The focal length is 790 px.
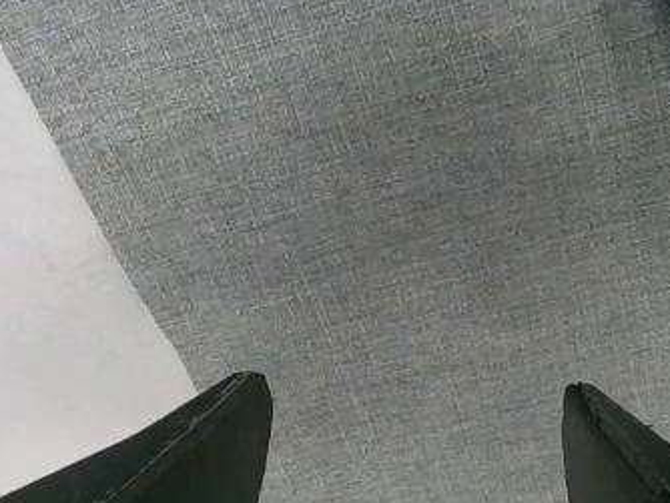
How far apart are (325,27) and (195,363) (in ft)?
0.296

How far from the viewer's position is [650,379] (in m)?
0.189

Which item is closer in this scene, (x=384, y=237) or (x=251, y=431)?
(x=251, y=431)

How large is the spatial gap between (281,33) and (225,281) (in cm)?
6.0

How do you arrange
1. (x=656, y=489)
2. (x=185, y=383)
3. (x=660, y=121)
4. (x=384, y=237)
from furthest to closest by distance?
(x=185, y=383) → (x=384, y=237) → (x=660, y=121) → (x=656, y=489)

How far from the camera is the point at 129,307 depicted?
200mm

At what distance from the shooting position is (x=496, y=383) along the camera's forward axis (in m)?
0.195

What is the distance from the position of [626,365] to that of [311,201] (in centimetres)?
8.7

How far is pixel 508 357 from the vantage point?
0.191m

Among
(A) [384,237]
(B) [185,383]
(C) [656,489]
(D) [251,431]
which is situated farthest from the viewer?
(B) [185,383]

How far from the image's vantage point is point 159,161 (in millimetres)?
183

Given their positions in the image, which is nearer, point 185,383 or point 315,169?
point 315,169

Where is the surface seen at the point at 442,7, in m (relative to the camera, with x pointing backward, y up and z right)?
(-0.160, 0.049, 0.022)

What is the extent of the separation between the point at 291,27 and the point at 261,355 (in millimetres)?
80

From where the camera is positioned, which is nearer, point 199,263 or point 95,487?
point 95,487

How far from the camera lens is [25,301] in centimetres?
20.3

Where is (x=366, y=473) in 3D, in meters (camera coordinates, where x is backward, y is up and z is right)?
(-0.213, -0.061, 0.009)

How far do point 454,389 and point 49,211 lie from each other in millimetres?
105

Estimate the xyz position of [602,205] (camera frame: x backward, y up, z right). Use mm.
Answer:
(-172, 10, 60)

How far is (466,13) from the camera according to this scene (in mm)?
159

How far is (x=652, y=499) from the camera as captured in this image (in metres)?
0.082

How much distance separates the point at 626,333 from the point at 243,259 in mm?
94

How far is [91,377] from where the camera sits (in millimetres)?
210
